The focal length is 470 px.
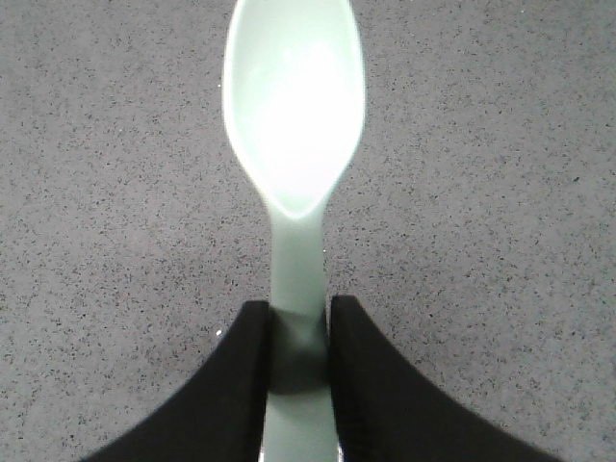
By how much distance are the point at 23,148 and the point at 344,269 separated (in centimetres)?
31.0

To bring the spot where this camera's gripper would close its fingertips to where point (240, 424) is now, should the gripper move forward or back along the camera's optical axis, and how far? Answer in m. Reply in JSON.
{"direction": "back", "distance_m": 0.053}

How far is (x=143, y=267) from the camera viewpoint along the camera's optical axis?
39.5 cm

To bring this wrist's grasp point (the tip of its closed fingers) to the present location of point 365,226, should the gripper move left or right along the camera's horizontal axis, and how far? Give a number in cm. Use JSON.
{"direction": "right", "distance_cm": 5.8}

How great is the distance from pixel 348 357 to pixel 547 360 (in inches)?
13.60

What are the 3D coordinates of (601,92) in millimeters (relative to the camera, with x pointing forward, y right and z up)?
(459, 290, 111)

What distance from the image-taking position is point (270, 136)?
0.112m

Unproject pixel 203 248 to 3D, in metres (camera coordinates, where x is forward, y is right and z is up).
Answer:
(0.401, -0.080, -0.033)

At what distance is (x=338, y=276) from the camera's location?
1.289ft

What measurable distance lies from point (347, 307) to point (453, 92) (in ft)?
1.310

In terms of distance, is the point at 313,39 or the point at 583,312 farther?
the point at 583,312

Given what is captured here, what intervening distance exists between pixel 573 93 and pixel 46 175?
1.622ft

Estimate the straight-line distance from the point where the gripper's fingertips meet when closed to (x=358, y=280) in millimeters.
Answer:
277

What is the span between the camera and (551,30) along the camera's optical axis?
0.487 metres

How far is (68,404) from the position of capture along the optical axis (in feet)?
1.172

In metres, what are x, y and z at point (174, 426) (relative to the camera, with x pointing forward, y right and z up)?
(0.067, -0.017, -0.030)

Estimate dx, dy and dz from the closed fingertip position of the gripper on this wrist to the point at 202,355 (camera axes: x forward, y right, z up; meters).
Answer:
(0.250, -0.074, -0.084)

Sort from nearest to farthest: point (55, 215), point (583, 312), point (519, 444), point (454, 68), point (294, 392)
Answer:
point (519, 444)
point (294, 392)
point (583, 312)
point (55, 215)
point (454, 68)

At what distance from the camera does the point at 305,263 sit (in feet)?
0.385

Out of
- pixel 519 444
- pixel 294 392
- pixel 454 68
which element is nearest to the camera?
pixel 519 444

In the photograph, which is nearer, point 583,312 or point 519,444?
point 519,444

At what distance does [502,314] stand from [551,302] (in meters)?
0.041

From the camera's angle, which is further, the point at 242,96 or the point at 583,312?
the point at 583,312

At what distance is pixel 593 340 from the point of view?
37.4cm

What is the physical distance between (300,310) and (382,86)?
15.14 inches

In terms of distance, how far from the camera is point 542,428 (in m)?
0.352

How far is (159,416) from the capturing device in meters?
0.070
